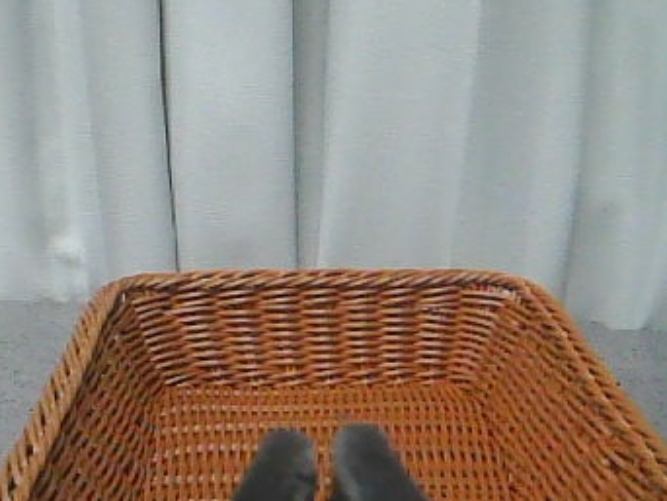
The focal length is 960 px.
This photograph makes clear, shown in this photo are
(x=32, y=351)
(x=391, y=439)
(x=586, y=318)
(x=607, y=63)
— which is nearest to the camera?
(x=391, y=439)

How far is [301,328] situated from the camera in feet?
1.735

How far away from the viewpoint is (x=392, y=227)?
642mm

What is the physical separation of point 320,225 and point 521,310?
0.182 meters

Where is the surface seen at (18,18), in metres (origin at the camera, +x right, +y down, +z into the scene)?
(-0.197, -0.145, 0.606)

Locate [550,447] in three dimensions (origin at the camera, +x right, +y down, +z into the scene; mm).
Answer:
(95, 86, 420)

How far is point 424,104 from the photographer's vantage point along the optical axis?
2.001 ft

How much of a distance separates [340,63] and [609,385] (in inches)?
11.22

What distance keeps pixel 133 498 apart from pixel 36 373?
0.565ft

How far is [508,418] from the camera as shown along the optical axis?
0.470 meters

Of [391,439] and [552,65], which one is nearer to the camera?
[391,439]

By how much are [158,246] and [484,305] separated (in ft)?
0.764

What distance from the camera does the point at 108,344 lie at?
0.468 meters

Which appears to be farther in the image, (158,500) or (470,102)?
(470,102)

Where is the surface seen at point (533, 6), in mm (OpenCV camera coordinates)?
(123, -149, 597)

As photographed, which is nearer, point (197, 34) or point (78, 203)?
point (197, 34)

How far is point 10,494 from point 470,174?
1.258 feet

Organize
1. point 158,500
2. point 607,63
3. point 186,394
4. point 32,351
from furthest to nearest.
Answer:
point 607,63
point 32,351
point 186,394
point 158,500

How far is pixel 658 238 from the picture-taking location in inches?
25.05

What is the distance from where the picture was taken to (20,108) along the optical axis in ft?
2.047

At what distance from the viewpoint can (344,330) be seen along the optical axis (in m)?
0.529

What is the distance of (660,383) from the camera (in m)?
0.577

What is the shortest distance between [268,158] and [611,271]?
24.9 cm
